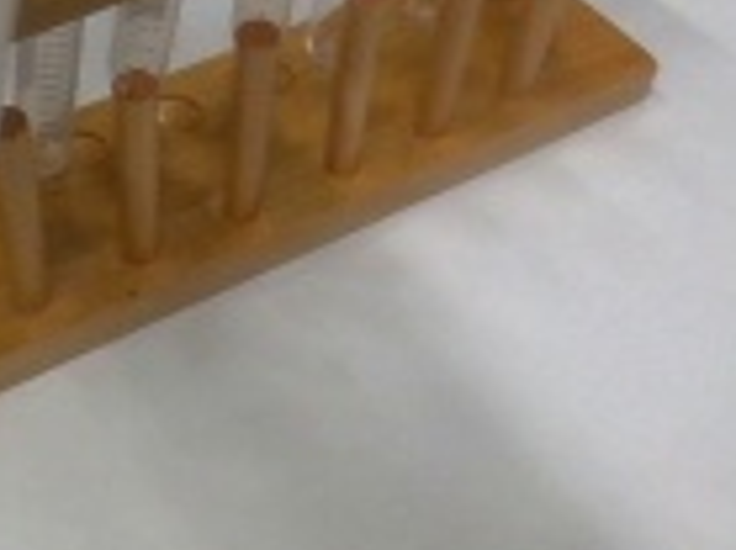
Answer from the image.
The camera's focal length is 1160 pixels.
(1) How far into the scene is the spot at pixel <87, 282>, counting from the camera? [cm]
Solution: 27.7 cm
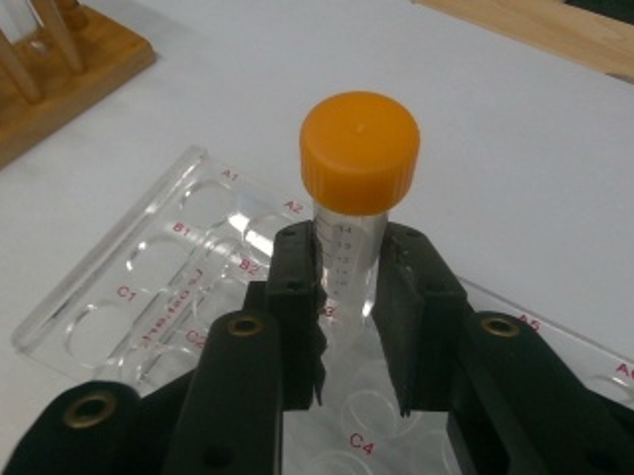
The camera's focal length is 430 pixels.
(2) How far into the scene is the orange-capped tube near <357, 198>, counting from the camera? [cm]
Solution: 6.2 cm
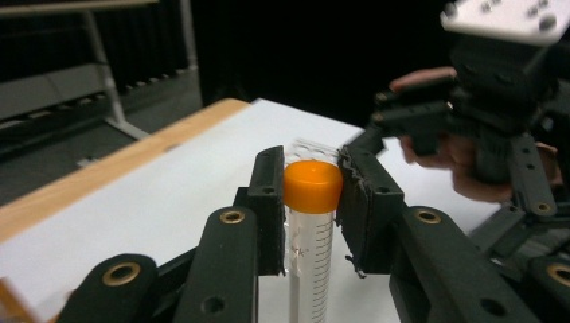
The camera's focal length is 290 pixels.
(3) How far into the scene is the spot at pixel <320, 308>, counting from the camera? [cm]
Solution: 11.4 cm
